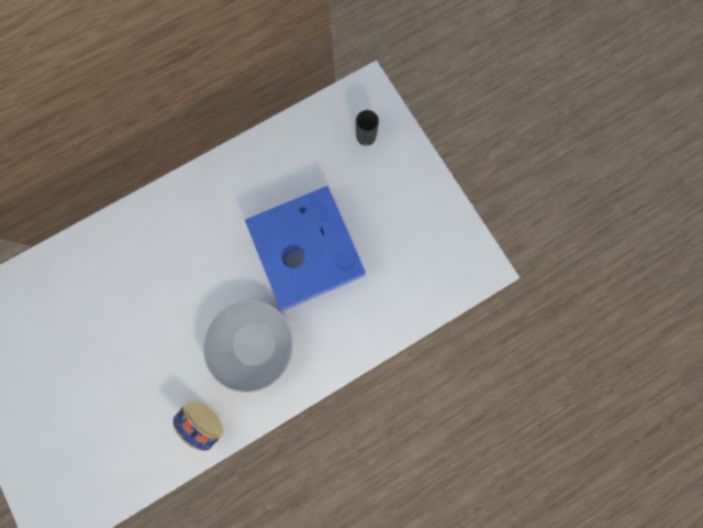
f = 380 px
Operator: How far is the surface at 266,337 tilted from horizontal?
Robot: approximately 0 degrees
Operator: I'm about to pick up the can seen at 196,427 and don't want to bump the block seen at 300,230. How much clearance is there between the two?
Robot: approximately 22cm
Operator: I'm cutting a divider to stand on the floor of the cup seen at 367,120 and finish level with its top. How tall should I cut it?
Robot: approximately 6cm
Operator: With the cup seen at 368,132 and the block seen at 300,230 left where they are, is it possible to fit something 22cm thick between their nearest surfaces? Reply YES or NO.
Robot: NO
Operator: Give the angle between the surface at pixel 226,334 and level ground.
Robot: approximately 41 degrees
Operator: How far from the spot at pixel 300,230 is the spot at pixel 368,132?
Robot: approximately 23cm
